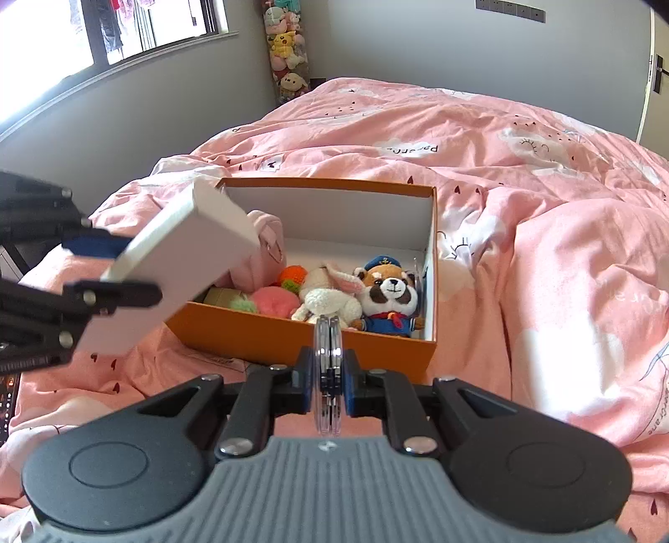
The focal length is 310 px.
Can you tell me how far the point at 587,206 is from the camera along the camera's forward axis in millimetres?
312

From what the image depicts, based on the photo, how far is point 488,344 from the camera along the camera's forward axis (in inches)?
11.70

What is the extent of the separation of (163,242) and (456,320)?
1.058 ft

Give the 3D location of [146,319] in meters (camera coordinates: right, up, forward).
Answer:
(-0.120, -0.025, 0.181)

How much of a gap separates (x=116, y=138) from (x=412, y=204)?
1473mm

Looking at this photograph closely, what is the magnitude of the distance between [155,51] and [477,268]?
1.800 meters

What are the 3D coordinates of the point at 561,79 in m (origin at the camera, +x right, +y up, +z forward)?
(1.406, 1.219, 1.195)

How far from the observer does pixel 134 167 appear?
1278 millimetres

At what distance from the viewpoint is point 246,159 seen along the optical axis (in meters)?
0.689

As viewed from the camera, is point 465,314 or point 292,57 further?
point 292,57

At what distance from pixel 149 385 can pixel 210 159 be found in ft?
1.874

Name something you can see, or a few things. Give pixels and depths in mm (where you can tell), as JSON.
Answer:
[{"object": "pink pouch", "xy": [267, 247]}, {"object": "pink duvet", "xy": [523, 209], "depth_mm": 384}, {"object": "orange bin", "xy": [301, 343]}, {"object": "clear disc", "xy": [329, 366]}]

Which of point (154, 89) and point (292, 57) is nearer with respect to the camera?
point (154, 89)

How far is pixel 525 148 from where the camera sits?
595 mm

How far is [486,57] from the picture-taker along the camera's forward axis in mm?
1373

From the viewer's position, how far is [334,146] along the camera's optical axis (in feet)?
2.194

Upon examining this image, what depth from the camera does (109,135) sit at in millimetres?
1091

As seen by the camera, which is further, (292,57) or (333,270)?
(292,57)
